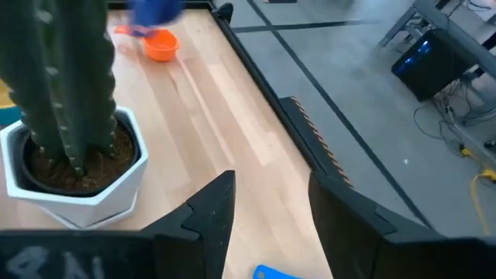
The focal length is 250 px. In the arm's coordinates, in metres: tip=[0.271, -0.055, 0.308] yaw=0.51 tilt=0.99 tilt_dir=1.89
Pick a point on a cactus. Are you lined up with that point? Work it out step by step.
Cactus: at (56, 43)
Going straight down, the gripper lands at: (194, 272)
Error right in the image ≈ -0.116 m
Error up in the image ≈ 0.072 m
Image right, in the arm's axes = (cos(yaw), sin(yaw)) = (cos(0.51), sin(0.51)) = (0.873, 0.488)
Image up, in the arm's axes = (-sin(yaw), cos(yaw)) = (-0.488, 0.873)
Move = error right × image right + error up × image up = -0.116 × (0.873, 0.488) + 0.072 × (-0.488, 0.873) = (-0.136, 0.006) m
Target = tip + move = (0.271, -0.055) + (-0.136, 0.006) = (0.135, -0.049) m
Distance to move = √((-0.136)² + 0.006²) = 0.136 m
Lined up (within 0.02 m)? 0.136 ≥ 0.02, so no
